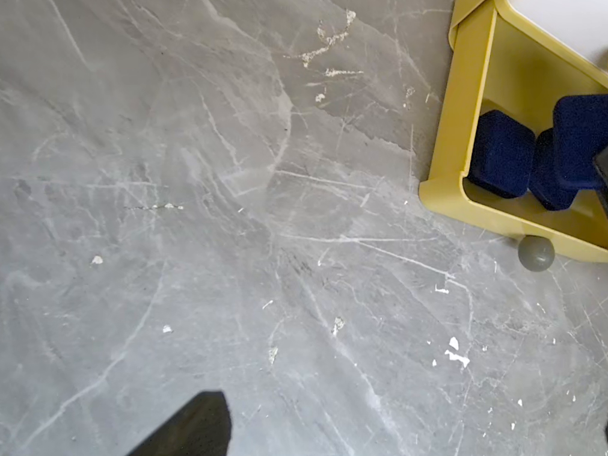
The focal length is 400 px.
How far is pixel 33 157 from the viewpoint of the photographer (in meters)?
0.252

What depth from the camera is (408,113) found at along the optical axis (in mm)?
306

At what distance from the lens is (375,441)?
11.14 inches

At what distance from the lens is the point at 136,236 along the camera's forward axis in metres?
0.260

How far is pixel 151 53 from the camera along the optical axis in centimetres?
26.7

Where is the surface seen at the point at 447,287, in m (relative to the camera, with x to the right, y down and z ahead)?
(0.113, 0.044, 0.304)

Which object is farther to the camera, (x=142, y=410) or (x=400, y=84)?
(x=400, y=84)

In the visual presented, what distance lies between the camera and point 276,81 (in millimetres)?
283

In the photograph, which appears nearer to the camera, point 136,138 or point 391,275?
point 136,138

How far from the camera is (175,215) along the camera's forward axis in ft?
0.869

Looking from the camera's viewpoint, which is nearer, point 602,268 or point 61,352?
point 61,352

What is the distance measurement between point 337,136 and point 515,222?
14.2 cm

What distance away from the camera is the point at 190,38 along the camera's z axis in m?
0.272

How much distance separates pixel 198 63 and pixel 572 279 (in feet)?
1.159

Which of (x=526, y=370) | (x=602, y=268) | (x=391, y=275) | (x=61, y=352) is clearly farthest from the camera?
(x=602, y=268)

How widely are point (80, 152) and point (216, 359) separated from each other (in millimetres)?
131

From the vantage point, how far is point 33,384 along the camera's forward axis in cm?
24.8

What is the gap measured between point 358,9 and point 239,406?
0.883 ft

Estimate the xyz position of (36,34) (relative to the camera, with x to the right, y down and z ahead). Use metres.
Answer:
(-0.138, -0.099, 0.255)

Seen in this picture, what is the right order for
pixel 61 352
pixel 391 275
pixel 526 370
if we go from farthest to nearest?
pixel 526 370 > pixel 391 275 > pixel 61 352

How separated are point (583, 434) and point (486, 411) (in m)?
0.115

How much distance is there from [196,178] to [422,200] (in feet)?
0.510

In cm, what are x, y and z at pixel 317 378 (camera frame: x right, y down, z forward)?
(1.2, 9.0, 27.7)
